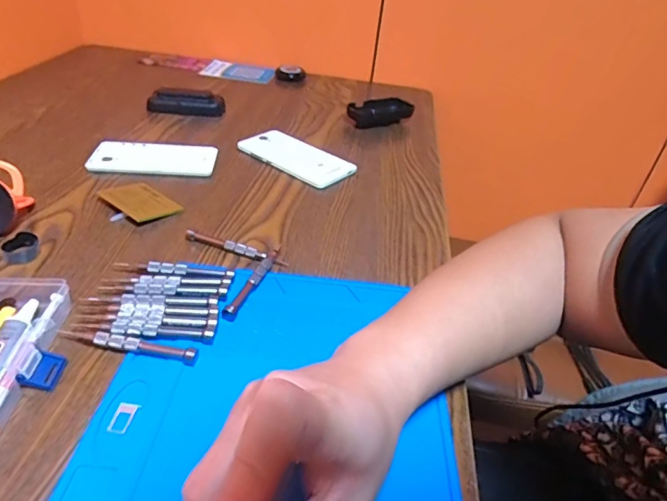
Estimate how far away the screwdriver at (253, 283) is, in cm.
42.7
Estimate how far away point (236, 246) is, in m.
0.46
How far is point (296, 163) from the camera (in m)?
0.63
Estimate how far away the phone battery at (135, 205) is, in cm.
51.1
